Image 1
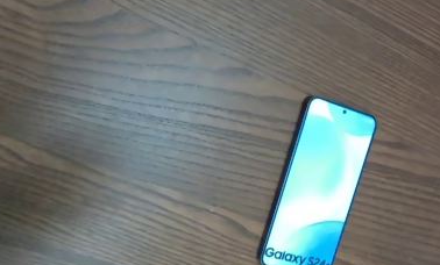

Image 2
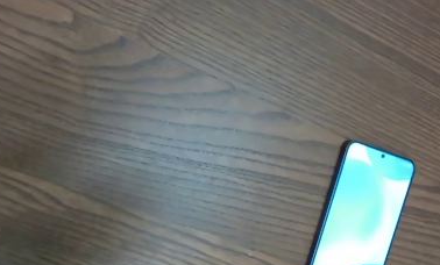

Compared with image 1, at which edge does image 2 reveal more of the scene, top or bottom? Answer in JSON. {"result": "top"}
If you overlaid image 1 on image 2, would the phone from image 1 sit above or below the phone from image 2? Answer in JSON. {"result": "above"}
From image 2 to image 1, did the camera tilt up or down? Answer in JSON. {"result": "down"}
